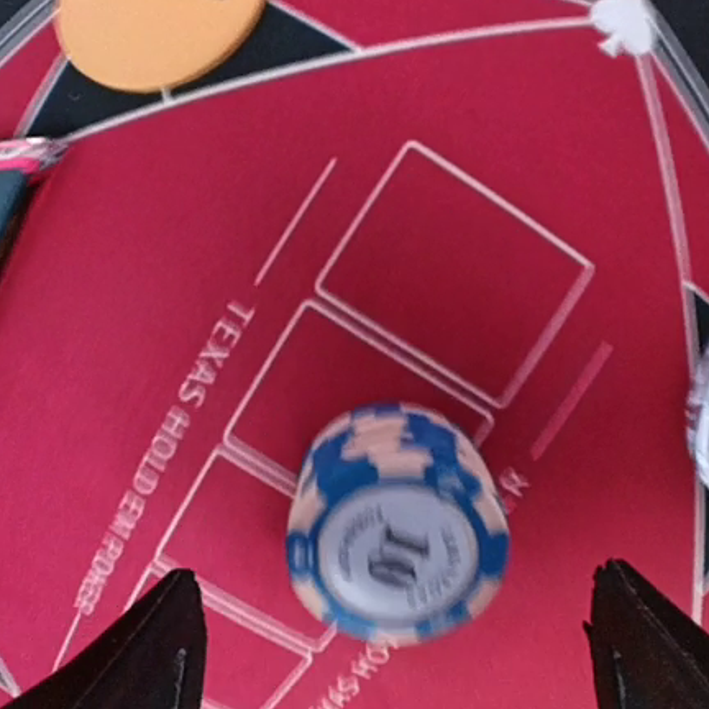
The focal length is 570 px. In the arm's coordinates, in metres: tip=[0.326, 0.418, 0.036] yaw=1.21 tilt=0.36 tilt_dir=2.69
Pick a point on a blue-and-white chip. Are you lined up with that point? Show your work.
Blue-and-white chip: pixel (397, 532)
Spot straight below the gripper: (399, 599)
Gap right in the picture ≈ -0.001 m
Gap up in the picture ≈ 0.014 m
Picture right, in the arm's axes = (cos(yaw), sin(yaw)) = (cos(1.21), sin(1.21)) = (0.353, 0.936)
Picture up, in the arm's axes = (-sin(yaw), cos(yaw)) = (-0.936, 0.353)
Move = gap right × picture right + gap up × picture up = -0.001 × (0.353, 0.936) + 0.014 × (-0.936, 0.353) = (-0.013, 0.004) m
Goal = tip + move = (0.326, 0.418) + (-0.013, 0.004) = (0.313, 0.422) m
Length of the move = √((-0.013)² + 0.004²) = 0.014 m
Lined up (within 0.02 m)? 0.014 < 0.02, so yes
